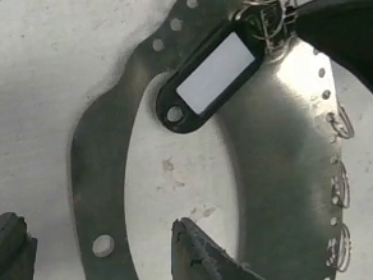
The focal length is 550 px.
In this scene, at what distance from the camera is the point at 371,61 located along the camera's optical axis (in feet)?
0.63

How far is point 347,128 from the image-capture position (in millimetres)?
265

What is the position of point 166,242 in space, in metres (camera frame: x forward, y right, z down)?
(0.218, -0.008, 0.041)

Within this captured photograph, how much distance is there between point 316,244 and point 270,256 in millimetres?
28

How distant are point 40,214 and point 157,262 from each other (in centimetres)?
5.4

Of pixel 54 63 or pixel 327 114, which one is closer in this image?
pixel 54 63

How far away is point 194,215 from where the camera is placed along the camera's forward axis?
224mm

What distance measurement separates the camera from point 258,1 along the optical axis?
22.2cm

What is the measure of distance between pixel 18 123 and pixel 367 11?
11.6cm

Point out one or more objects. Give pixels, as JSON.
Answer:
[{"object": "keyring", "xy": [95, 184]}]

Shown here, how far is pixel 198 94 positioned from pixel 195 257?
0.352 ft

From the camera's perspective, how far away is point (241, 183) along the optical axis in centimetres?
23.5

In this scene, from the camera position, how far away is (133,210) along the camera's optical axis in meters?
0.21

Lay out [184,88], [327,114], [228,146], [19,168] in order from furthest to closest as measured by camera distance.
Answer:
1. [327,114]
2. [228,146]
3. [184,88]
4. [19,168]

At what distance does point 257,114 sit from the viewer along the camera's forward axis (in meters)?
0.23

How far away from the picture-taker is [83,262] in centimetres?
20.0

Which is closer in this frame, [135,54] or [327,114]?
[135,54]

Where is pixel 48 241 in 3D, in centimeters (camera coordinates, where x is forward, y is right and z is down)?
(19.1, -4.9, 3.6)
